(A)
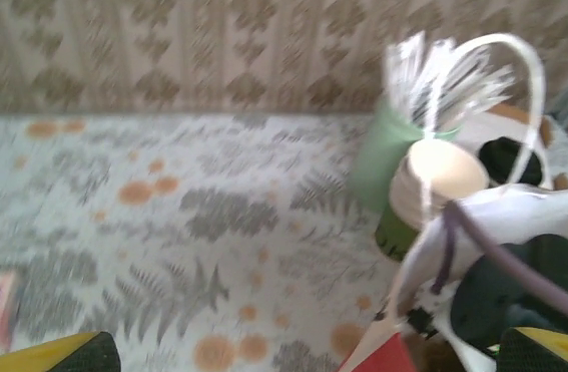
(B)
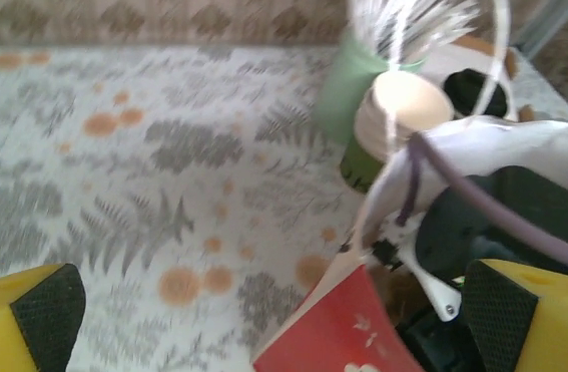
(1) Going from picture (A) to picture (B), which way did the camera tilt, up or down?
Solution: down
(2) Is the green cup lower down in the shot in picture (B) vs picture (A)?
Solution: no
